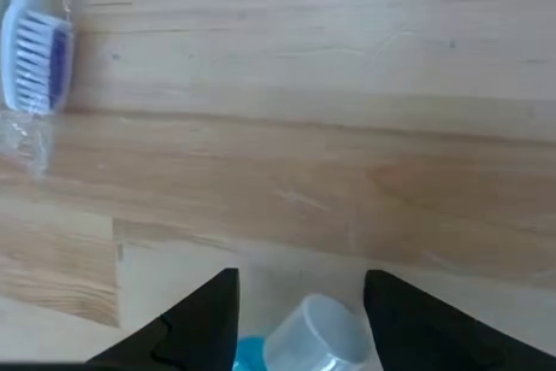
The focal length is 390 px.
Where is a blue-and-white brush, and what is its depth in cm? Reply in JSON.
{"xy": [39, 35], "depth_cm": 11.0}
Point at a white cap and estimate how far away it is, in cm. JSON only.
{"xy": [317, 345], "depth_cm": 10.0}
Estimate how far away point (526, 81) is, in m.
0.08
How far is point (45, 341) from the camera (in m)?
0.16
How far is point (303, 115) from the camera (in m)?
0.10
